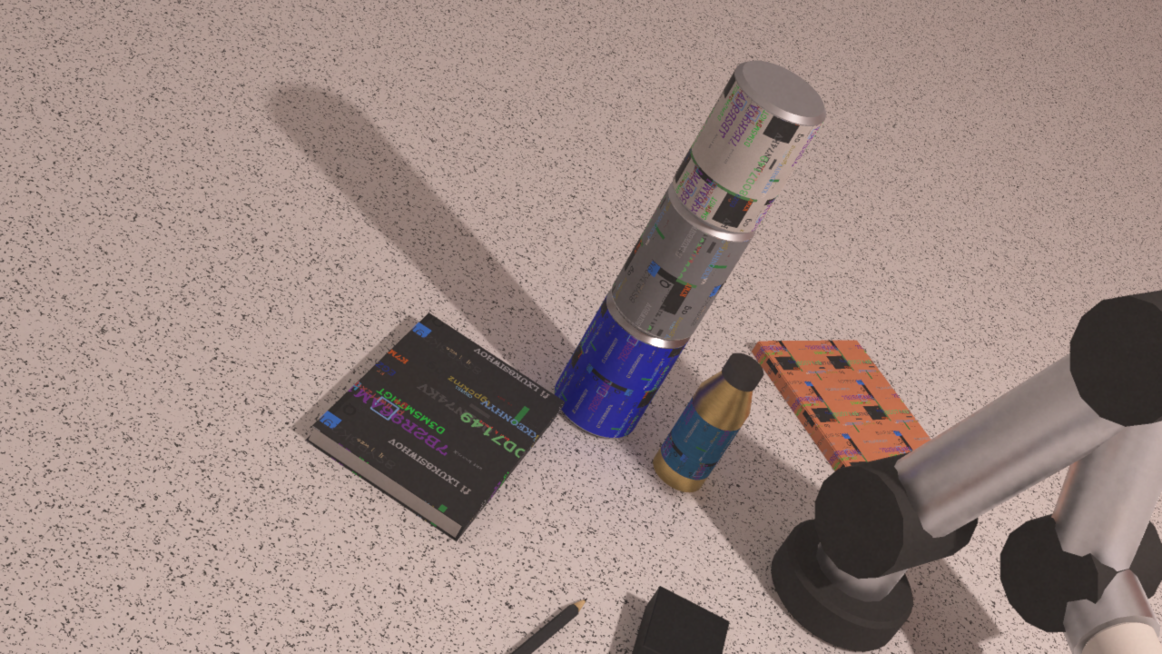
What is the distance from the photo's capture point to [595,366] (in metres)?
1.417

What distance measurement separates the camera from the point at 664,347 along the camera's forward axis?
1.394 metres

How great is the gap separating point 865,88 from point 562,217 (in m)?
0.658

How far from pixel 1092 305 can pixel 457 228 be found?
80.4 centimetres

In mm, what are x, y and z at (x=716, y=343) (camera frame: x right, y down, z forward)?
(123, 15, 1629)

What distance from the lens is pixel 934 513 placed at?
1311mm

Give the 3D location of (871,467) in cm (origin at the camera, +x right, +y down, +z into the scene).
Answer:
(21.5, 10.4, 133.5)

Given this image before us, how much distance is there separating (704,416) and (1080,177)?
41.31 inches

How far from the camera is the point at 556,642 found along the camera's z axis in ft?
4.129

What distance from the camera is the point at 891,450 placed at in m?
1.595

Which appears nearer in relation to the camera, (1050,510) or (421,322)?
(421,322)

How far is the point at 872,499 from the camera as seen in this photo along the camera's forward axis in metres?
1.326

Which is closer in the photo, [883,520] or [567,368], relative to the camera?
[883,520]

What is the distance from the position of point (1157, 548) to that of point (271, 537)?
655mm

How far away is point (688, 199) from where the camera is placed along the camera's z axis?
1.323m

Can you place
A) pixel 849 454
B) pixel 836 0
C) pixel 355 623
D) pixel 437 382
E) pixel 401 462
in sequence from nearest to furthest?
pixel 355 623
pixel 401 462
pixel 437 382
pixel 849 454
pixel 836 0

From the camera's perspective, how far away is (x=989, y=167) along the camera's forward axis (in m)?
2.174

